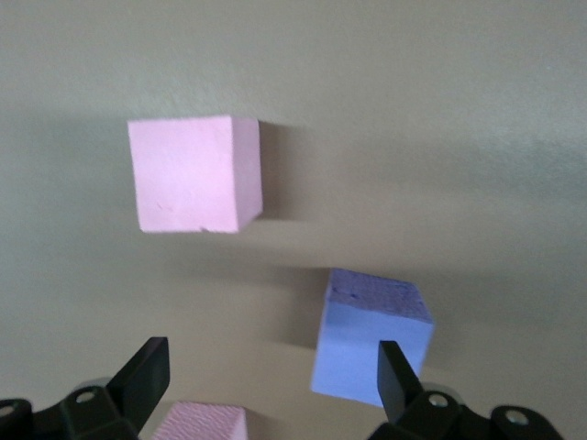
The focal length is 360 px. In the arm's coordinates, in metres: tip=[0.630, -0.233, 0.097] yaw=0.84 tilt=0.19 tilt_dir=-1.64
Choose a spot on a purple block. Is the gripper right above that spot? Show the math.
Purple block: at (370, 309)
Going straight down, the gripper lands at: (302, 280)
Error right in the picture ≈ 0.046 m
Error up in the picture ≈ 0.006 m (as if seen from straight overhead; perspective puts the point's pixel below the landing spot)
Picture right, in the arm's axes = (cos(yaw), sin(yaw)) = (cos(0.84), sin(0.84)) = (0.667, 0.745)
Picture up, in the arm's axes = (-sin(yaw), cos(yaw)) = (-0.745, 0.667)
Move = error right × picture right + error up × picture up = 0.046 × (0.667, 0.745) + 0.006 × (-0.745, 0.667) = (0.026, 0.038) m
New position = tip + move = (0.630, -0.233) + (0.026, 0.038) = (0.656, -0.195) m
Distance to move = √(0.026² + 0.038²) = 0.046 m
Lined up (within 0.02 m)? 0.046 ≥ 0.02, so no
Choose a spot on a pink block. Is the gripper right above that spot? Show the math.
Pink block: at (196, 167)
Going straight down, the gripper lands at: (302, 280)
Error right in the picture ≈ -0.049 m
Error up in the picture ≈ 0.086 m
Picture right, in the arm's axes = (cos(yaw), sin(yaw)) = (cos(0.84), sin(0.84)) = (0.667, 0.745)
Picture up, in the arm's axes = (-sin(yaw), cos(yaw)) = (-0.745, 0.667)
Move = error right × picture right + error up × picture up = -0.049 × (0.667, 0.745) + 0.086 × (-0.745, 0.667) = (-0.097, 0.021) m
New position = tip + move = (0.630, -0.233) + (-0.097, 0.021) = (0.533, -0.212) m
Distance to move = √((-0.097)² + 0.021²) = 0.099 m
Lined up (within 0.02 m)? 0.099 ≥ 0.02, so no
